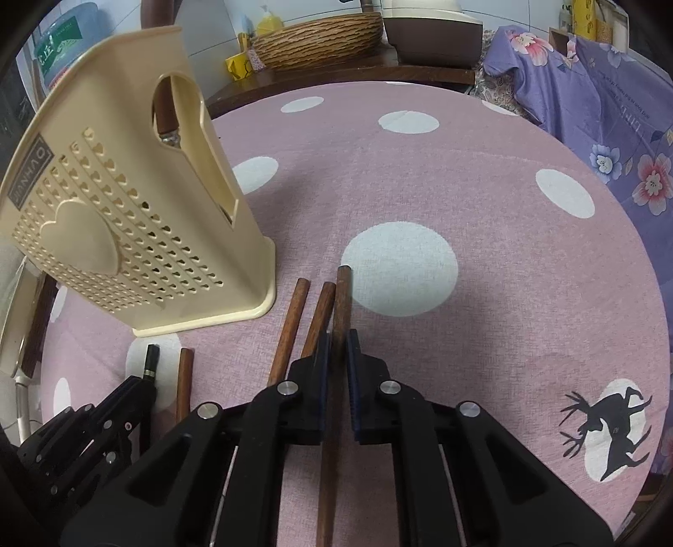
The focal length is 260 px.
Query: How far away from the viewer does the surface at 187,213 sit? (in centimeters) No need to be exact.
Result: 8 centimeters
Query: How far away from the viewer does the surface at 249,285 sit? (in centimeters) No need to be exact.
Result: 13 centimeters
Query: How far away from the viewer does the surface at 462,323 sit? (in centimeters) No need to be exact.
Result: 12 centimeters
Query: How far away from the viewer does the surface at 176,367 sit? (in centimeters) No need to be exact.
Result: 14 centimeters
